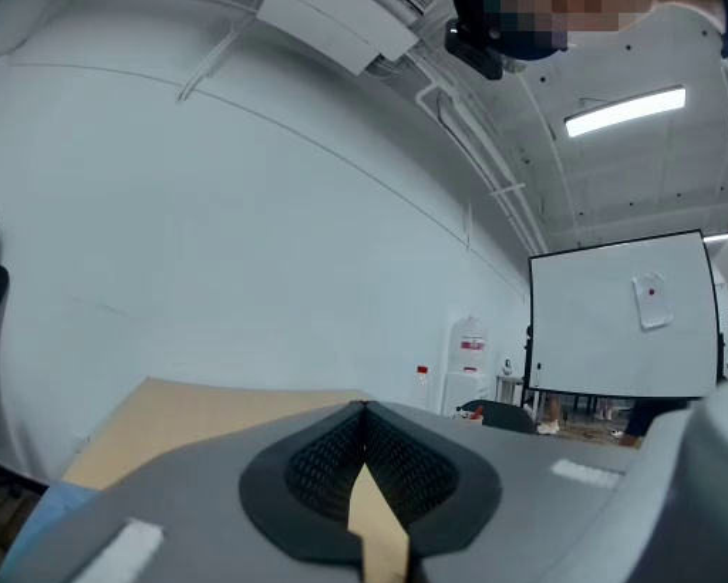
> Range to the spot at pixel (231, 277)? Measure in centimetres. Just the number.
78.9
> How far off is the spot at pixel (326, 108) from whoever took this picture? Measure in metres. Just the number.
1.155
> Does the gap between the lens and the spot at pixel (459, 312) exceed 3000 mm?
no
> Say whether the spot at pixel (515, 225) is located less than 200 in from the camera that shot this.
yes
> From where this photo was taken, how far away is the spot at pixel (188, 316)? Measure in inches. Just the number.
26.6
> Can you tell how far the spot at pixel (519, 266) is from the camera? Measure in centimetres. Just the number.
339.1
